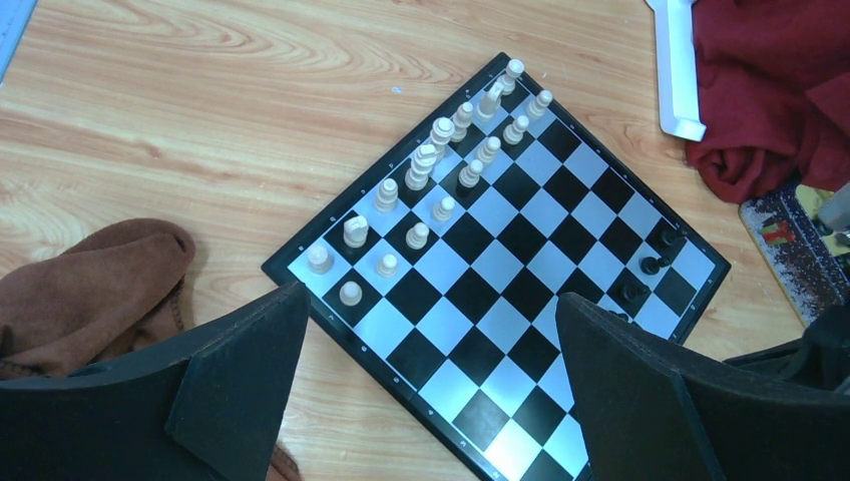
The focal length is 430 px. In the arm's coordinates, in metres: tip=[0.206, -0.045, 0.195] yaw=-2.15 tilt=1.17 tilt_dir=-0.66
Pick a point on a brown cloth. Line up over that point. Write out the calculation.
Brown cloth: pixel (89, 308)
Spot straight below the gripper: (387, 336)
Gap right in the picture ≈ -0.186 m
Gap up in the picture ≈ 0.010 m
Picture right, in the arm's axes = (cos(yaw), sin(yaw)) = (cos(-2.15), sin(-2.15)) = (-0.547, -0.837)
Picture up, in the arm's axes = (-sin(yaw), cos(yaw)) = (0.837, -0.547)
Move = gap right × picture right + gap up × picture up = -0.186 × (-0.547, -0.837) + 0.010 × (0.837, -0.547) = (0.110, 0.150) m
Target = tip + move = (0.206, -0.045) + (0.110, 0.150) = (0.316, 0.105) m
Length of the move = √(0.110² + 0.150²) = 0.186 m
Lined up already (within 0.02 m)? 0.186 ≥ 0.02, so no
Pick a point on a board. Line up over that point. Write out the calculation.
Board: pixel (558, 220)
Spot straight below the gripper: (387, 336)
Gap right in the picture ≈ 0.138 m
Gap up in the picture ≈ 0.098 m
Picture right, in the arm's axes = (cos(yaw), sin(yaw)) = (cos(-2.15), sin(-2.15)) = (-0.547, -0.837)
Picture up, in the arm's axes = (-sin(yaw), cos(yaw)) = (0.837, -0.547)
Move = gap right × picture right + gap up × picture up = 0.138 × (-0.547, -0.837) + 0.098 × (0.837, -0.547) = (0.007, -0.169) m
Target = tip + move = (0.206, -0.045) + (0.007, -0.169) = (0.213, -0.214) m
Length of the move = √(0.007² + (-0.169)²) = 0.169 m
Lined up already (within 0.02 m)? 0.169 ≥ 0.02, so no
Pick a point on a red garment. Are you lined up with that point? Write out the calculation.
Red garment: pixel (771, 44)
Spot straight below the gripper: (387, 336)
Gap right in the picture ≈ 0.306 m
Gap up in the picture ≈ 0.244 m
Picture right, in the arm's axes = (cos(yaw), sin(yaw)) = (cos(-2.15), sin(-2.15)) = (-0.547, -0.837)
Picture up, in the arm's axes = (-sin(yaw), cos(yaw)) = (0.837, -0.547)
Move = gap right × picture right + gap up × picture up = 0.306 × (-0.547, -0.837) + 0.244 × (0.837, -0.547) = (0.037, -0.390) m
Target = tip + move = (0.206, -0.045) + (0.037, -0.390) = (0.243, -0.435) m
Length of the move = √(0.037² + (-0.390)²) = 0.392 m
Lined up (within 0.02 m)? 0.392 ≥ 0.02, so no
